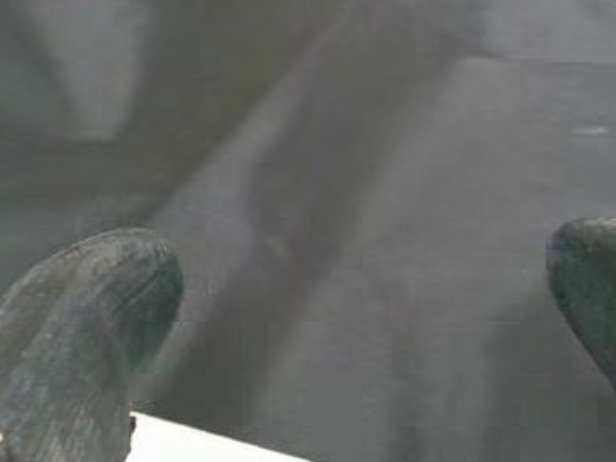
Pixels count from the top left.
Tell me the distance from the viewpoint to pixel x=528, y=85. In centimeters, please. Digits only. 28.0
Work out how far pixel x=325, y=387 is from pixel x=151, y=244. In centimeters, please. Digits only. 8.4
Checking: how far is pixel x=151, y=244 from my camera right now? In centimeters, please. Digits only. 9.4
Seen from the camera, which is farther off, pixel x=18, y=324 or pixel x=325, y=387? pixel x=325, y=387
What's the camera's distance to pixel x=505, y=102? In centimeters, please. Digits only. 26.9
